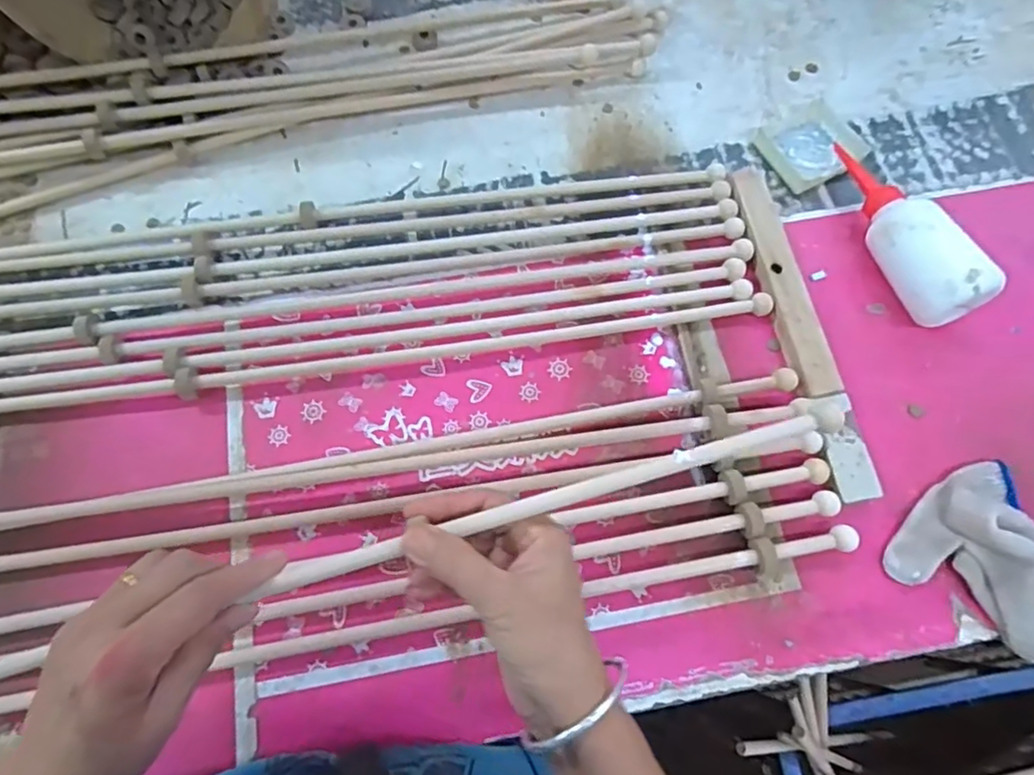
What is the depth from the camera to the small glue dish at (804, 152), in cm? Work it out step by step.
Edge pixels: (777, 174), (847, 123)
Actual span across the view ≈ 8.1 cm
Span in the image = √((847 - 777)² + (174 - 123)²) = 87 px
Focal length ≈ 590 px
Depth = focal length × actual span / span in the image = 590 × 8.1 / 87 = 54.9 cm
